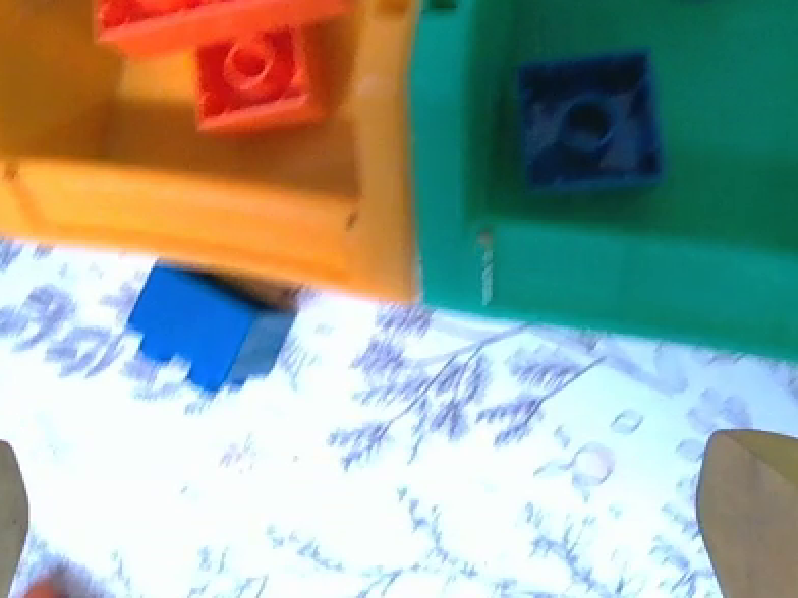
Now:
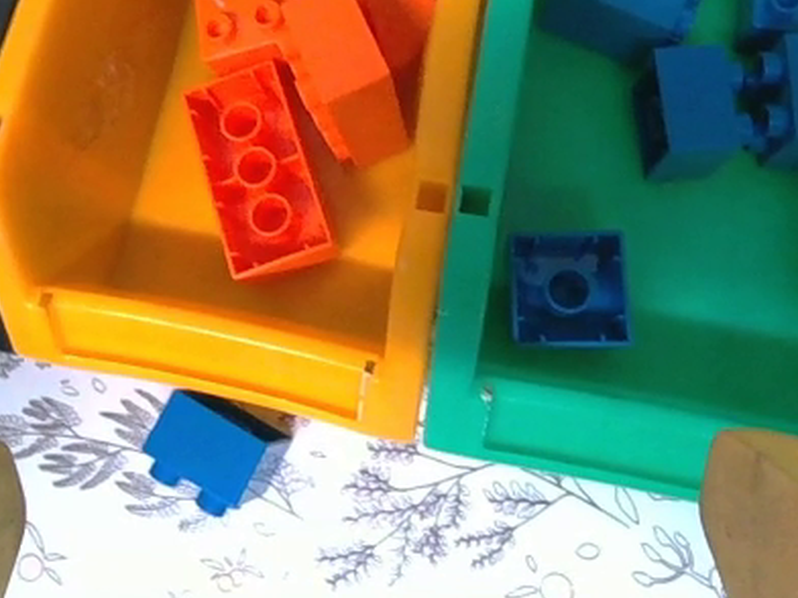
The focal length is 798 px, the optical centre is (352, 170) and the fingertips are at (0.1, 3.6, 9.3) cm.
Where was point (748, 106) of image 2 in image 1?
out of view
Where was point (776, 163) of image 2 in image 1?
out of view
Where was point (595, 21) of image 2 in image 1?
out of view
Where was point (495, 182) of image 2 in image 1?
out of view
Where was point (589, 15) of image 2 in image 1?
out of view
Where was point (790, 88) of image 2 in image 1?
out of view
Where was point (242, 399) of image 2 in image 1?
[227, 268]
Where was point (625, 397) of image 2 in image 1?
[660, 239]
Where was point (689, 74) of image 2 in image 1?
out of view
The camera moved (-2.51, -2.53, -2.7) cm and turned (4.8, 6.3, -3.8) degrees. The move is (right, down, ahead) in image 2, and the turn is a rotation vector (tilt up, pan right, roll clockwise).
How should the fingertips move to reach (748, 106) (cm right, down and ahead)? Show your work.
Match in image 1: out of view, so can't triangulate
Depth by eye ≈ 23.9 cm
Right of the camera = (x - centre x) · depth / focal length = (748 - 352) · 23.9 / 798 = 11.9 cm
Down from the camera = (y - centre y) · depth / focal length = (106 - 170) · 23.9 / 798 = -1.9 cm
Offset = (right, down, depth) - fingertips = (11.9, -1.9, 23.9) - (0.1, 3.6, 9.3) = (11.8, -5.5, 14.6) cm
Is that point where the fingertips would close? no
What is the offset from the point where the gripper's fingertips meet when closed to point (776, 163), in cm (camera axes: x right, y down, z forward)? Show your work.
Match in image 1: out of view, so can't triangulate
Depth by eye ≈ 23.8 cm
Right of the camera ≈ 12.8 cm
Down from the camera ≈ -0.2 cm
Offset = (right, down, depth) - fingertips = (12.8, -0.2, 23.8) - (0.1, 3.6, 9.3) = (12.7, -3.8, 14.5) cm
Is that point where the fingertips would close? no
